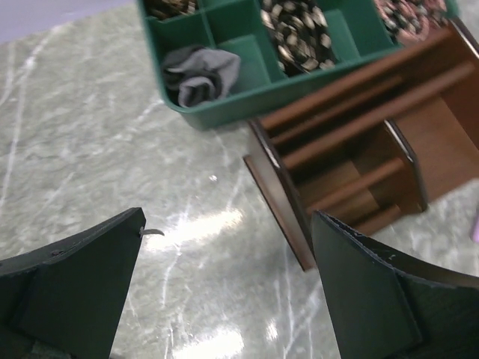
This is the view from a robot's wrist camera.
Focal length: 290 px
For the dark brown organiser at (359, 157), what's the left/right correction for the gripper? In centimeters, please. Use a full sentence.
Laterally, the dark brown organiser at (359, 157) lies away from the gripper tips by 13.3 cm to the right.
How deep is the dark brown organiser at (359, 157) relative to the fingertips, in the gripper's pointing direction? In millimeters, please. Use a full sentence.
Projected onto the approach axis, the distance from the fingertips to the dark brown organiser at (359, 157) comes to 138 mm.
